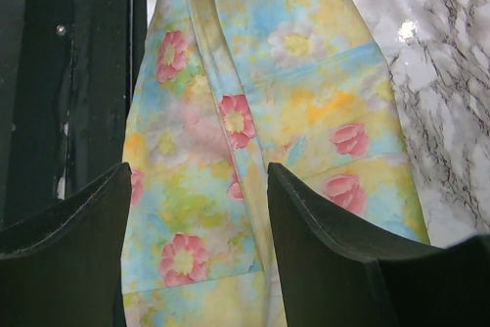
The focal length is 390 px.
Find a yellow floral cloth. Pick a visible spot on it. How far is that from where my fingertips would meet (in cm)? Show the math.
Where the fingertips would meet: at (198, 173), depth ≈ 14.9 cm
Yellow floral cloth: at (264, 70), depth ≈ 32.9 cm
Forward = object depth − fingertip depth = 32.9 − 14.9 = 18.0 cm
Right of the fingertips ≈ 4.9 cm
Down from the fingertips ≈ -6.4 cm
Straight-line distance = √(forward² + right² + down²) = √(18.0² + 4.9² + (-6.4)²) = 19.7 cm
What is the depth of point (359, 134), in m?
0.304
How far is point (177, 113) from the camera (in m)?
0.346
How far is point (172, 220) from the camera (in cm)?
33.9
